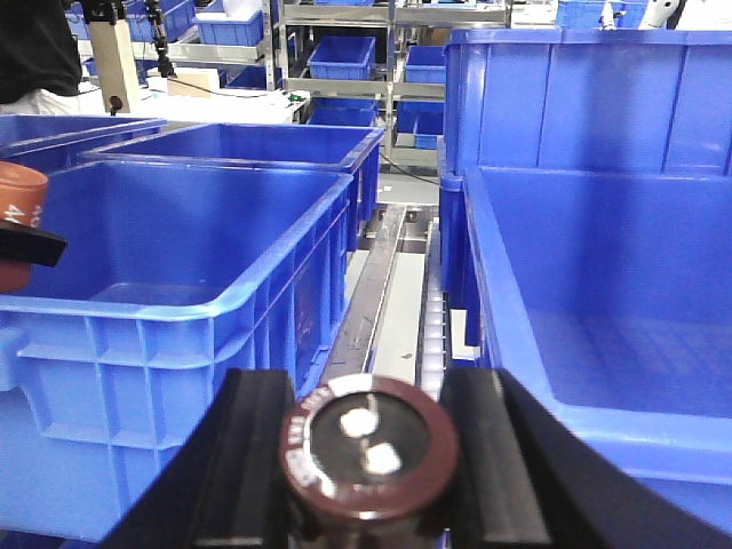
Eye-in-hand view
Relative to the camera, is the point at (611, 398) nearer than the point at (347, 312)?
yes
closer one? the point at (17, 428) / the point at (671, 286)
the point at (17, 428)
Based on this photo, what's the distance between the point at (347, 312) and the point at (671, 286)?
34.7 cm
